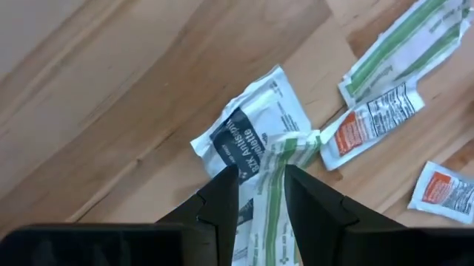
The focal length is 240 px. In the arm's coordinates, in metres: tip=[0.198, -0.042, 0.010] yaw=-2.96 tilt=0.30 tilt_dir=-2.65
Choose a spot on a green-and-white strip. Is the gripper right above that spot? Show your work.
Green-and-white strip: pixel (270, 184)
Spot straight below the gripper: (258, 173)
Error right in the image: about 0.008 m
Error up in the image: about -0.007 m
Image right, in the arm's axes = (cos(yaw), sin(yaw)) = (cos(-2.96), sin(-2.96)) = (-0.984, -0.181)
Image up, in the arm's axes = (-sin(yaw), cos(yaw)) = (0.181, -0.984)
Move = error right * image right + error up * image up = 0.008 * (-0.984, -0.181) + (-0.007) * (0.181, -0.984) = (-0.009, 0.005) m
Goal = tip + move = (0.198, -0.042) + (-0.009, 0.005) = (0.189, -0.037) m
Length of the move = sqrt((-0.009)^2 + 0.005^2) = 0.010 m
Lined up (within 0.02 m)? 0.010 < 0.02, so yes
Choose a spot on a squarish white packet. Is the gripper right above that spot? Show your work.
Squarish white packet: pixel (252, 133)
Spot straight below the gripper: (258, 173)
Error right in the image: about -0.002 m
Error up in the image: about 0.020 m
Image right, in the arm's axes = (cos(yaw), sin(yaw)) = (cos(-2.96), sin(-2.96)) = (-0.984, -0.181)
Image up, in the arm's axes = (-sin(yaw), cos(yaw)) = (0.181, -0.984)
Move = error right * image right + error up * image up = -0.002 * (-0.984, -0.181) + 0.020 * (0.181, -0.984) = (0.006, -0.019) m
Goal = tip + move = (0.198, -0.042) + (0.006, -0.019) = (0.204, -0.061) m
Length of the move = sqrt(0.006^2 + (-0.019)^2) = 0.01992 m
Lined up (within 0.02 m)? 0.01992 < 0.02, so yes
